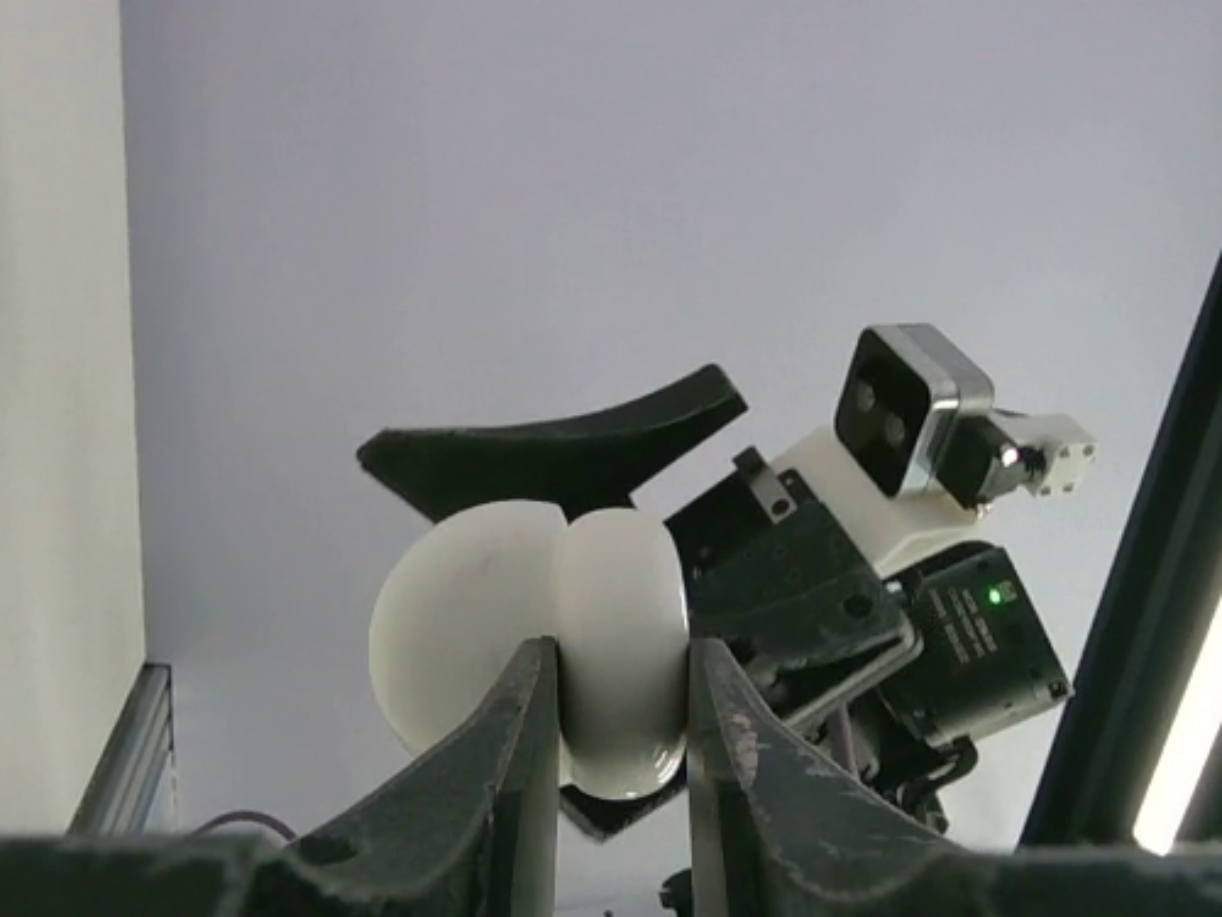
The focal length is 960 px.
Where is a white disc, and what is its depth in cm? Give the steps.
Pixel: (619, 605)
Edge pixels: (614, 509), (631, 797)
Span in the image = sqrt((631 - 614)^2 + (797 - 509)^2) = 289 px
True span: about 4.4 cm
Distance = focal length * true span / span in the image = 960 * 4.4 / 289 = 14.6 cm
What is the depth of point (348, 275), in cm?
69.0
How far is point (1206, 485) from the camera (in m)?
2.029
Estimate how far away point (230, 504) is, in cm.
72.9
